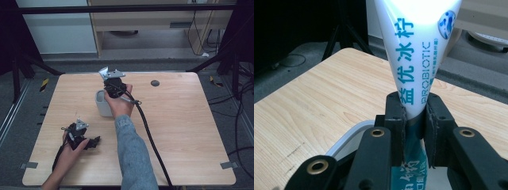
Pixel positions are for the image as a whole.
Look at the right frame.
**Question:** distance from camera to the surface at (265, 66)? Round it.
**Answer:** About 131 centimetres.

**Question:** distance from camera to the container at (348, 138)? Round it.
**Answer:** About 16 centimetres.

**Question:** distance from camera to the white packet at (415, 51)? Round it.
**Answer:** About 7 centimetres.

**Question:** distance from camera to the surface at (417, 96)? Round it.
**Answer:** About 8 centimetres.

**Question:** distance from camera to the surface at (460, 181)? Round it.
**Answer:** About 6 centimetres.

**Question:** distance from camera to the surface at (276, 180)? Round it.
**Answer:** About 25 centimetres.

